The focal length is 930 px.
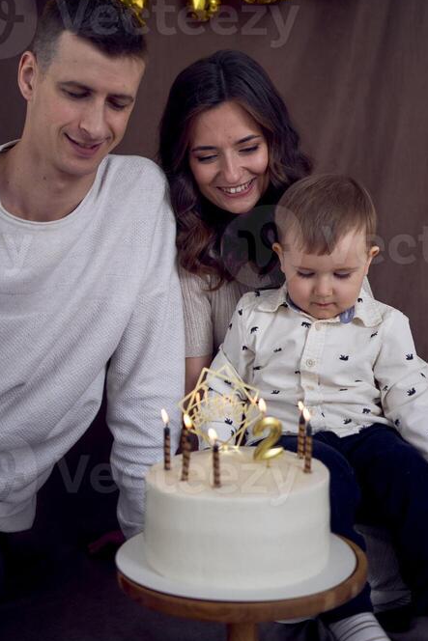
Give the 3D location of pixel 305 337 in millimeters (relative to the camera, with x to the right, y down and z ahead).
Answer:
(179, 32, 1836)

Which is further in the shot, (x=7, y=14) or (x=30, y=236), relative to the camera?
(x=7, y=14)

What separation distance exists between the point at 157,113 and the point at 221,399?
1.08 metres

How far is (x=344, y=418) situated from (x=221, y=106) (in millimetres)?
678

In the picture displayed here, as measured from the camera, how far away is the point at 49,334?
1762 mm

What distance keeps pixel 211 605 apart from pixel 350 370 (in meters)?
0.72

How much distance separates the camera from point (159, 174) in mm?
1983

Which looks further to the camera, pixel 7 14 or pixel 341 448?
pixel 7 14

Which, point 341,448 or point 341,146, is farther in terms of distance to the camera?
point 341,146

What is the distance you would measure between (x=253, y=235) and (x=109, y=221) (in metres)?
0.33

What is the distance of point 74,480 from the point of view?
247 centimetres

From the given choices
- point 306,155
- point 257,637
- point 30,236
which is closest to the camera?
point 257,637

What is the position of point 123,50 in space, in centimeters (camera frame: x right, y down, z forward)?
(-17, -51, 172)

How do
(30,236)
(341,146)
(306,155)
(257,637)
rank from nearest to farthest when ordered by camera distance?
(257,637) → (30,236) → (306,155) → (341,146)

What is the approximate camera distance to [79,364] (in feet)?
5.91

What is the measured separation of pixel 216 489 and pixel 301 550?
0.46ft

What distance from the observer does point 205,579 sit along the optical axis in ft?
4.19

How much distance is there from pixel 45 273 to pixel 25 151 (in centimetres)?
25

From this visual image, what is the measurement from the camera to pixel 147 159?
1980 millimetres

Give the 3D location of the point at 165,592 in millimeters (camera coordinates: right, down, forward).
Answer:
(-64, 359, 1256)

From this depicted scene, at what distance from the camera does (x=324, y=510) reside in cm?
134

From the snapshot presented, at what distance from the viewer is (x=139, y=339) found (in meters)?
1.86

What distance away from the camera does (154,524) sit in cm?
132
